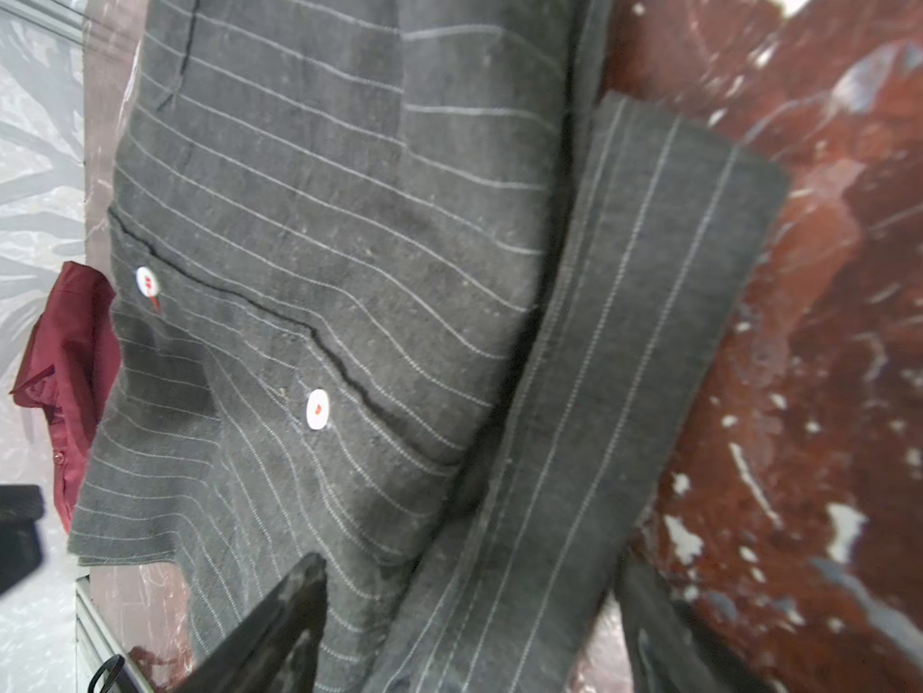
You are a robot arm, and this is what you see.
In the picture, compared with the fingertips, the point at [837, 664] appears lower.
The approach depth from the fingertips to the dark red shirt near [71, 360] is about 0.248 meters.
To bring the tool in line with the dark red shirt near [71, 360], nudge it left.
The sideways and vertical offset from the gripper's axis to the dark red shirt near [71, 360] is 0.350 meters left and 0.077 meters down.
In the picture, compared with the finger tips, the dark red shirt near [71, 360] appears higher.
